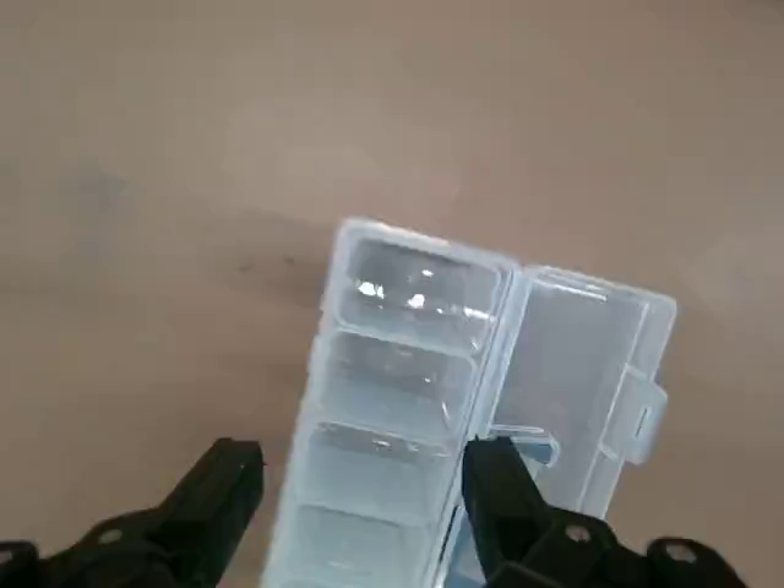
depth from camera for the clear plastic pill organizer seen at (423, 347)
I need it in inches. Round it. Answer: 11 inches.
